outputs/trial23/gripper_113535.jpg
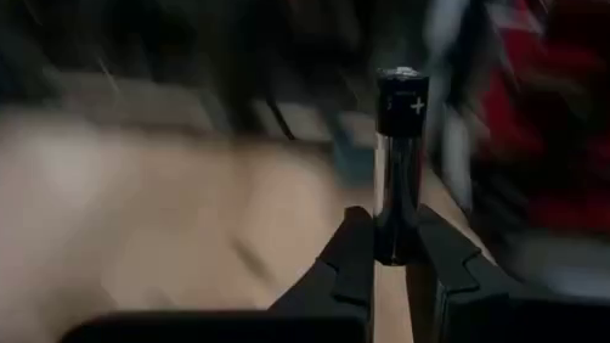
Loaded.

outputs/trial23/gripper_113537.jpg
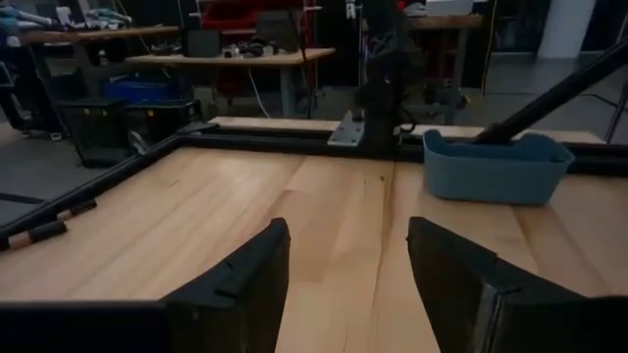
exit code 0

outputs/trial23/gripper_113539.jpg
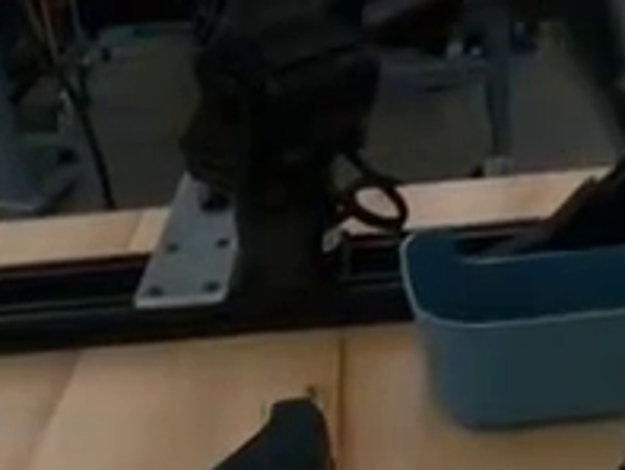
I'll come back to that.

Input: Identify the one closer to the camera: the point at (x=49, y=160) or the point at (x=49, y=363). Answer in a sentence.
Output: The point at (x=49, y=363) is nearer.
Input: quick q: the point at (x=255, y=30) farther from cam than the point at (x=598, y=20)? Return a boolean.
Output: True
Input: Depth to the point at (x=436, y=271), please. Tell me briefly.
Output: Somewhere near 19.6 in.
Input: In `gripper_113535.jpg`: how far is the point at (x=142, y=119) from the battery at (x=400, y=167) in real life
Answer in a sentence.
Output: My estimate is 28.0 in.
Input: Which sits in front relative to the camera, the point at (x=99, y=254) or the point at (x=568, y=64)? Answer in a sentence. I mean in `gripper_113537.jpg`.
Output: It's the point at (x=99, y=254).
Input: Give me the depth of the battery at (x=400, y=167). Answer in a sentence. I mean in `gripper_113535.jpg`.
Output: It's roughly 3.3 in from the lens.
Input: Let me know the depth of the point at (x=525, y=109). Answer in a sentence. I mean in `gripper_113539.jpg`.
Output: It's roughly 123.3 in from the lens.
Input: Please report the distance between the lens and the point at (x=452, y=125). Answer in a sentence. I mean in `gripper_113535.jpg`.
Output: Its depth is about 26.0 in.
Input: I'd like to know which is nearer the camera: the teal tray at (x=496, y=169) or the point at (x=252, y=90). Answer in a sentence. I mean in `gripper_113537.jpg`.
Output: The teal tray at (x=496, y=169) is closer.
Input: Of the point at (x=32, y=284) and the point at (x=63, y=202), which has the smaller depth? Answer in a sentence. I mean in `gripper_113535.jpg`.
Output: It looks like the point at (x=32, y=284) is nearer.
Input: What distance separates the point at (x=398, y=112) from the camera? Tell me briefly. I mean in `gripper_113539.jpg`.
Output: Roughly 129.0 in.
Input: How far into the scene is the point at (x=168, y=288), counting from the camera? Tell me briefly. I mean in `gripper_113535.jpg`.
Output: About 14.9 in.
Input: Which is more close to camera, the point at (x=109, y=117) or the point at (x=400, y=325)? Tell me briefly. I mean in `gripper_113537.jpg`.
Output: Looks like the point at (x=400, y=325).
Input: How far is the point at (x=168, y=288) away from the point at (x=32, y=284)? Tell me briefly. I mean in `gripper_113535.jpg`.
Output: ~4.5 in
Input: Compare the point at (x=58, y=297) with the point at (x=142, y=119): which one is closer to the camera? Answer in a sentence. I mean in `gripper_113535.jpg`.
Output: The nearer one is the point at (x=58, y=297).
